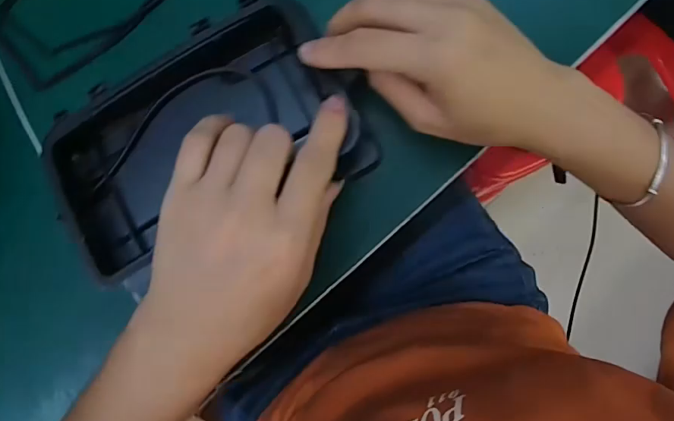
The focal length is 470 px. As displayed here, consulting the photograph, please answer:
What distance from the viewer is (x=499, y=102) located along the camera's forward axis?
0.21 meters

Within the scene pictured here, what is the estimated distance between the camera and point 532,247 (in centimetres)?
100.5

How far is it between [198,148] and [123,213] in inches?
3.59

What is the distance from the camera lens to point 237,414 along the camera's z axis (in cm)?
49.9

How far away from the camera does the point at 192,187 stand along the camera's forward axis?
8.19 inches

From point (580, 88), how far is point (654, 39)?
49.1 centimetres

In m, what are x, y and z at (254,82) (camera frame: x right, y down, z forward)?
(-0.052, -0.076, 0.273)

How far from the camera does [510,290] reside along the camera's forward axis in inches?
18.02

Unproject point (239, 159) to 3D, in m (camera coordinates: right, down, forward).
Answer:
(-0.046, -0.023, 0.214)

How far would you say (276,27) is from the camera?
261 millimetres

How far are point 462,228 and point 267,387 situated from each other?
0.27m

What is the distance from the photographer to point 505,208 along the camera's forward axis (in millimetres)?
976

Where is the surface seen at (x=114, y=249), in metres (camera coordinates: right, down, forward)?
(-0.139, 0.027, 0.265)

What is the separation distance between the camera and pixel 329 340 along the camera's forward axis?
0.46 m

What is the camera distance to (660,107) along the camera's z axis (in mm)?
892
